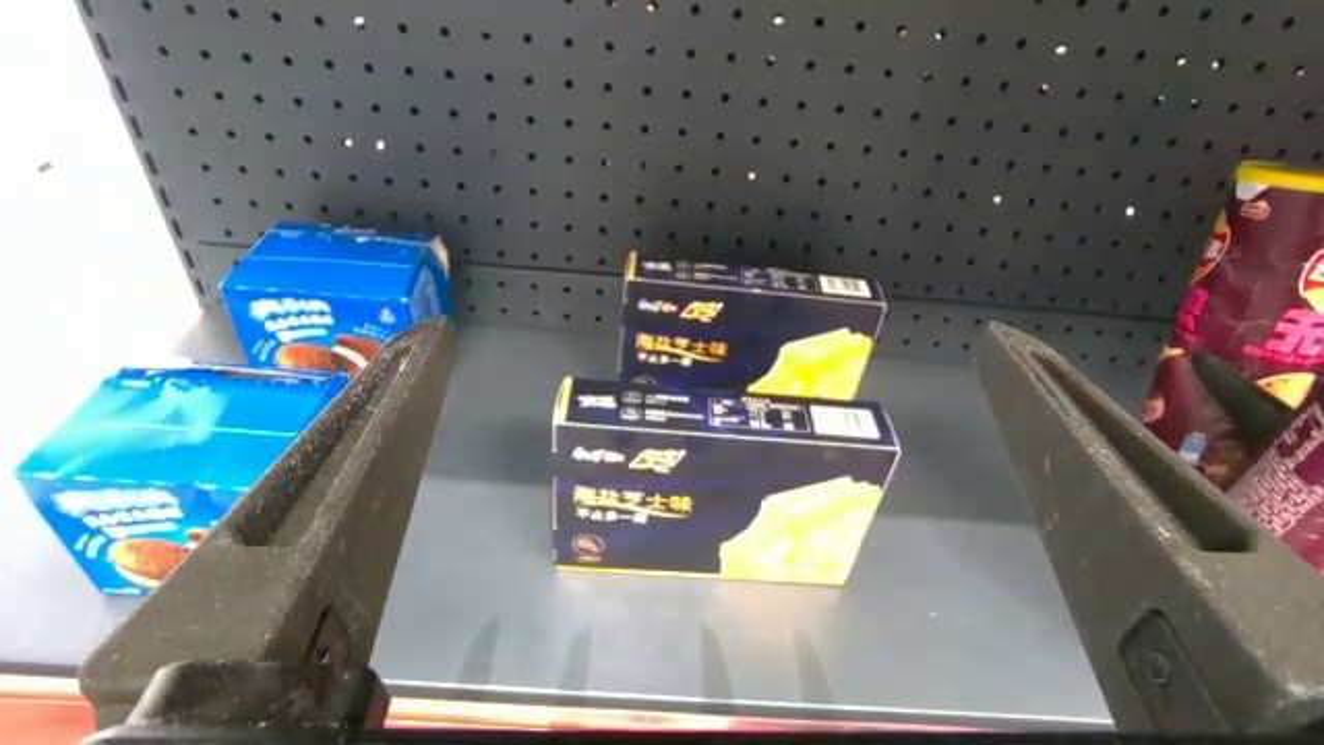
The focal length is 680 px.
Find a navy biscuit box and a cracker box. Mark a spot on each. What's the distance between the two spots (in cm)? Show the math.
Navy biscuit box: pixel (760, 330), depth ~ 42.0 cm
Cracker box: pixel (327, 288), depth ~ 40.0 cm
Difference across the image ~ 26.1 cm
Depth difference = 42.0 - 40.0 = 2.0 cm
Total distance = sqrt(difference across the image**2 + depth difference**2) = sqrt(26.1**2 + 2.0**2) = 26.2 cm
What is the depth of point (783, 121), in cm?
47.7
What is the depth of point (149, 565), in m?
0.308
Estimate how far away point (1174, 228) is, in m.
0.520
